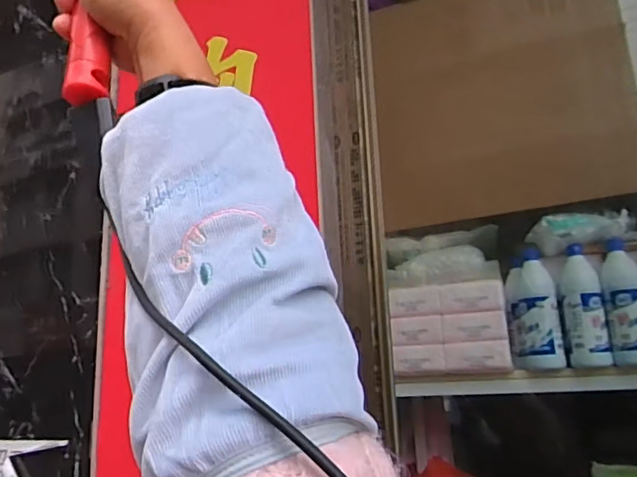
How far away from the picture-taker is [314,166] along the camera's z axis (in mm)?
916

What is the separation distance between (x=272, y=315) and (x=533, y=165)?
1277 millimetres

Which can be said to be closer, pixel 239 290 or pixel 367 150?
pixel 239 290

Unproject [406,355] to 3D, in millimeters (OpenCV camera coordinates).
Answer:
(175, 233, 1047)

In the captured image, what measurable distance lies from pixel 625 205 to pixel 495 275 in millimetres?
276

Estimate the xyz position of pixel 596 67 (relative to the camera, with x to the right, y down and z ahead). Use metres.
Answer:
(0.642, -0.395, 1.197)

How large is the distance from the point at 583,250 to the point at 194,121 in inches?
35.87

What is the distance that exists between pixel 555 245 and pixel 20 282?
3.524 ft

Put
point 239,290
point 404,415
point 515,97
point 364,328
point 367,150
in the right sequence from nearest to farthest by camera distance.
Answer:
point 239,290
point 364,328
point 367,150
point 404,415
point 515,97

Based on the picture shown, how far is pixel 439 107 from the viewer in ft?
5.85

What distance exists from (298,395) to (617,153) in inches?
42.03

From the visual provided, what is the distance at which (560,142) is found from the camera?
50.45 inches

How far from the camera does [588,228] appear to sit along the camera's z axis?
0.98m

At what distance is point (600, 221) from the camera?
1.00 metres

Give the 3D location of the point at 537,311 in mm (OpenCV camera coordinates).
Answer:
(402, 135, 956)

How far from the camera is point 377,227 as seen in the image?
96.7 centimetres

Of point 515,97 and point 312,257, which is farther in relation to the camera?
point 515,97

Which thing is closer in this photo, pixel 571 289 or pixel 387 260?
pixel 571 289

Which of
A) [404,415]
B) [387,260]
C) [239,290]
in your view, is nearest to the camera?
[239,290]

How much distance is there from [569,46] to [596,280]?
0.72m

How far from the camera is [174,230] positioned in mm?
276

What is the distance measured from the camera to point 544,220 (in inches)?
39.94

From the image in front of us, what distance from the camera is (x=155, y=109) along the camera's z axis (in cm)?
30.4
